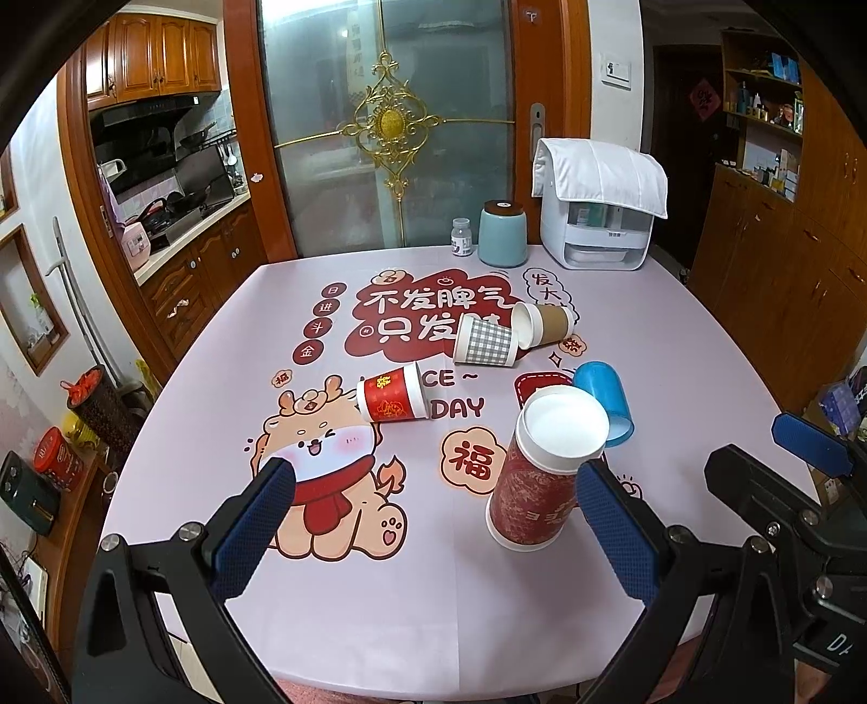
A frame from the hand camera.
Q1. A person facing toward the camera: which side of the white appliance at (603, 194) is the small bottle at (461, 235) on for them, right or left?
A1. right

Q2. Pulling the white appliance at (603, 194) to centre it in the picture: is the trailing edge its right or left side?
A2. right

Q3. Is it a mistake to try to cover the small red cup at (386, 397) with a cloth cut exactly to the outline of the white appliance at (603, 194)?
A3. no

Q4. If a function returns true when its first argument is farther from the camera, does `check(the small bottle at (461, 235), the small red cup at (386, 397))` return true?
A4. yes

